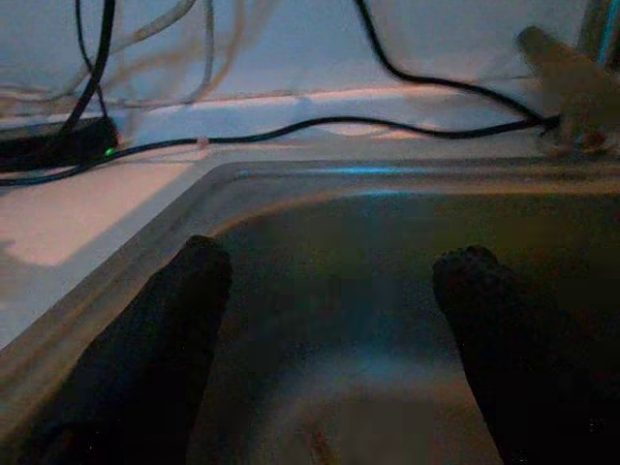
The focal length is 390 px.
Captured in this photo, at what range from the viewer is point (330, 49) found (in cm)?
31.6

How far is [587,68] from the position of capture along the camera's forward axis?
0.205 m

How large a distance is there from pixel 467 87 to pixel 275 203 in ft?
0.525

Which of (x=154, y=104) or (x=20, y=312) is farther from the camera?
(x=154, y=104)

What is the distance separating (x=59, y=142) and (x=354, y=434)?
0.358 m

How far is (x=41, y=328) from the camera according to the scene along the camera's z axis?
168 mm

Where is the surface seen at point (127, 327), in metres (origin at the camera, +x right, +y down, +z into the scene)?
(-0.031, 0.017, 0.065)

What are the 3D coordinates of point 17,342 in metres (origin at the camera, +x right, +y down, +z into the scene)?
(-0.124, 0.048, 0.163)

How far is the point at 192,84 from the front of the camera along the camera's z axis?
360mm

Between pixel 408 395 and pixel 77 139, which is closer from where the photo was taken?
pixel 408 395

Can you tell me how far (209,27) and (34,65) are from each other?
0.200m

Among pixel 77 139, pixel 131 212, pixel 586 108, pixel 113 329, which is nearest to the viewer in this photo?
pixel 113 329

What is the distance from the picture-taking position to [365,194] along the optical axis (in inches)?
10.02

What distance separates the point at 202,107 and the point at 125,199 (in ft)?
0.409

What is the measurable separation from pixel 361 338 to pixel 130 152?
0.263 metres

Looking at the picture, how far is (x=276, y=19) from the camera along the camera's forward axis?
31.2 centimetres

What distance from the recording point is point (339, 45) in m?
0.312

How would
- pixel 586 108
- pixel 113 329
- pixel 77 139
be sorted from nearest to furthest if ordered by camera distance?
pixel 113 329 < pixel 586 108 < pixel 77 139

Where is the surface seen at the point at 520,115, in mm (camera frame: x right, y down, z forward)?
(157, -84, 284)

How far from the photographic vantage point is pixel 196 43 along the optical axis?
337 mm

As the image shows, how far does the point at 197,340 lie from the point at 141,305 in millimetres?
13

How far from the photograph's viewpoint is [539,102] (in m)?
0.282

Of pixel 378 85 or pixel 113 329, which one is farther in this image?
pixel 378 85
